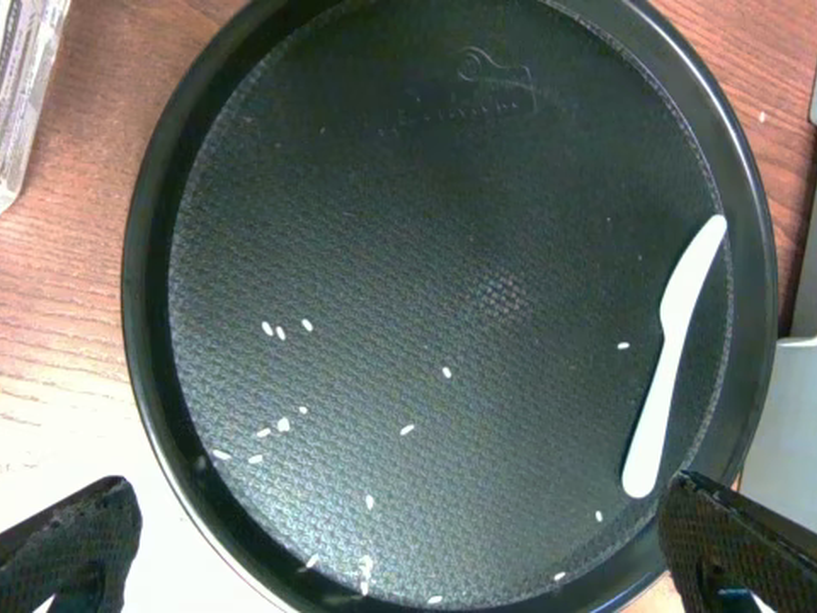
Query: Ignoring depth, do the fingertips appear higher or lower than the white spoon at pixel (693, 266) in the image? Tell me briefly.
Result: In the image, the fingertips appear lower than the white spoon at pixel (693, 266).
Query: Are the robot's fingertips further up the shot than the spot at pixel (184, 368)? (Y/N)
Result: N.
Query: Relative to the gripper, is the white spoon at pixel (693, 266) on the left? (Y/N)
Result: N.
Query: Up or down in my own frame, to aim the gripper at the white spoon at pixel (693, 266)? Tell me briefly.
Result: Move down.
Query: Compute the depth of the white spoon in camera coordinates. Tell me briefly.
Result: It's about 330 mm away.
